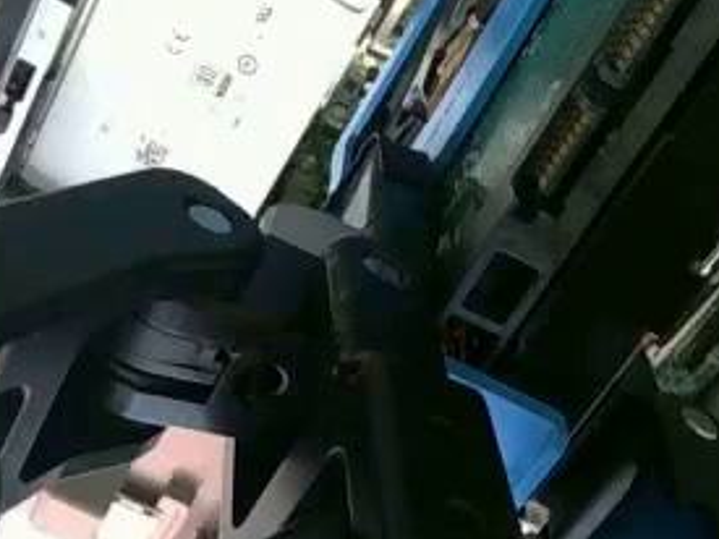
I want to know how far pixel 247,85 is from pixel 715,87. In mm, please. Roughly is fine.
244
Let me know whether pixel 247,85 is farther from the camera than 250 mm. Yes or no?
Yes.
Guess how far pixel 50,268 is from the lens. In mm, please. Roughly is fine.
96
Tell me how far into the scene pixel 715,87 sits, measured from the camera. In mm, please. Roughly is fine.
112
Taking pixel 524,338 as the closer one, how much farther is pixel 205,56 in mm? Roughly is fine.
209
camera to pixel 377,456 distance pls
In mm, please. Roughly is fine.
87
